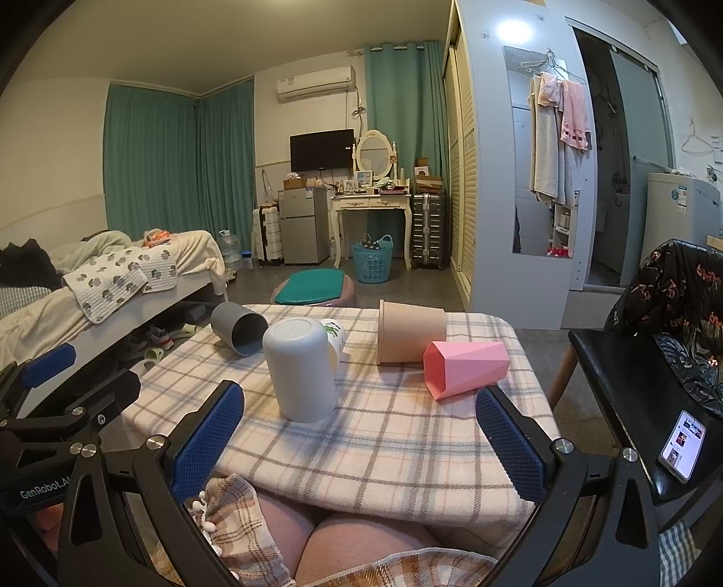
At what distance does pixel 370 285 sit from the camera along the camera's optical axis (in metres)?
2.23

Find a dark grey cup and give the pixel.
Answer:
(239, 328)

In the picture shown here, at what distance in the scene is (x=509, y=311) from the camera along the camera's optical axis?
1403 millimetres

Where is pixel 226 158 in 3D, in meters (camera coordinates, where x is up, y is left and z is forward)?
(1.923, 1.786, 3.011)

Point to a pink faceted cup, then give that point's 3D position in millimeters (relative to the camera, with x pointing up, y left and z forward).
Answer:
(465, 368), at (-71, -115, 286)

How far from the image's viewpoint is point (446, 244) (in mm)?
2502

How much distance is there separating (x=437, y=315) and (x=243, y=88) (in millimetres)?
3968

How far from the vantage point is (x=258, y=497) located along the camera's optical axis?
201 millimetres

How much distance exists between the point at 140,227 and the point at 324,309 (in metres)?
3.11

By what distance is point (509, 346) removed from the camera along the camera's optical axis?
39.1 centimetres

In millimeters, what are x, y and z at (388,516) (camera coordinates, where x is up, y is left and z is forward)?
(-177, -23, 182)

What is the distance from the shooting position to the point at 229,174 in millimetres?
3090

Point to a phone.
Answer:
(682, 445)

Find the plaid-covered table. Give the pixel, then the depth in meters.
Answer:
[397, 434], 0.262 meters

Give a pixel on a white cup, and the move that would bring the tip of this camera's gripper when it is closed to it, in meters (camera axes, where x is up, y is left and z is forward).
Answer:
(300,368), offset (-0.026, 0.060, 0.131)

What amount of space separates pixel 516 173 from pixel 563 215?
350 mm

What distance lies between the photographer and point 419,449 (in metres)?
0.24

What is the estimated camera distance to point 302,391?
269mm

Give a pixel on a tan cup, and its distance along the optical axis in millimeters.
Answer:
(411, 332), 342 millimeters

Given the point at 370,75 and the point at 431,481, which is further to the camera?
the point at 370,75

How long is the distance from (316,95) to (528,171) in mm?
2560

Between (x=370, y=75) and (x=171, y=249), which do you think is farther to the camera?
(x=370, y=75)

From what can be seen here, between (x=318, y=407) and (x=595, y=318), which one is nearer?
(x=318, y=407)
